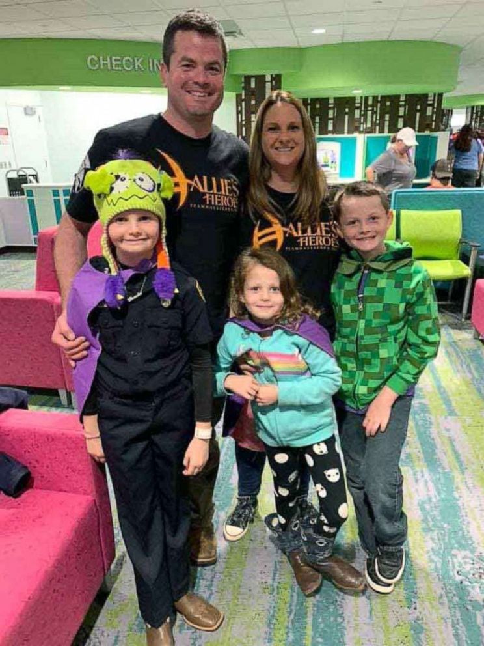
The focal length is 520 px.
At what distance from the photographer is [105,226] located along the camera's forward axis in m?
1.39

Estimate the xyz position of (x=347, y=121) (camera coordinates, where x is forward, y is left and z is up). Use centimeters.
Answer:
(1041, -209, 401)

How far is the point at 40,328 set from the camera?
3115 mm

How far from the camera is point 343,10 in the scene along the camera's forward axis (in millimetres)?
6234

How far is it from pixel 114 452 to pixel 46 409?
1.94m

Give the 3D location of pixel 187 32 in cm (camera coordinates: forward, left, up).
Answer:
(151, 16, 84)

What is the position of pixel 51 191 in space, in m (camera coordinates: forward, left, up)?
(7.52, 2.75, 1.88)

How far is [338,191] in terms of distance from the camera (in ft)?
5.68

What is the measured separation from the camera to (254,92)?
30.9 feet

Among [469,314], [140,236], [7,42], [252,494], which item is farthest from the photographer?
[7,42]

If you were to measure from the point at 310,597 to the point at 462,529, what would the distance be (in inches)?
29.1

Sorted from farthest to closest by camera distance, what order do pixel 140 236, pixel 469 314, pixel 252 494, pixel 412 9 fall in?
pixel 412 9, pixel 469 314, pixel 252 494, pixel 140 236

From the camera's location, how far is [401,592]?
186 cm

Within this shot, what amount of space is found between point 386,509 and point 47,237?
8.05 ft

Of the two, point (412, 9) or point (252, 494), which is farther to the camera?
point (412, 9)

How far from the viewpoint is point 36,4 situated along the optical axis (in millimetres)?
5762

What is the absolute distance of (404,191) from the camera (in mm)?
4887

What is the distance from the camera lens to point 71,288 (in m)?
1.43

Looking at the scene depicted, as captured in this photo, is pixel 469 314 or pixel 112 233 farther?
pixel 469 314

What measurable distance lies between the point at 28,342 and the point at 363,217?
7.61 feet

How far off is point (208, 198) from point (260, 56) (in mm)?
8045

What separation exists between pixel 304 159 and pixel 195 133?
354 mm

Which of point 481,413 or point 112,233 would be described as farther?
point 481,413
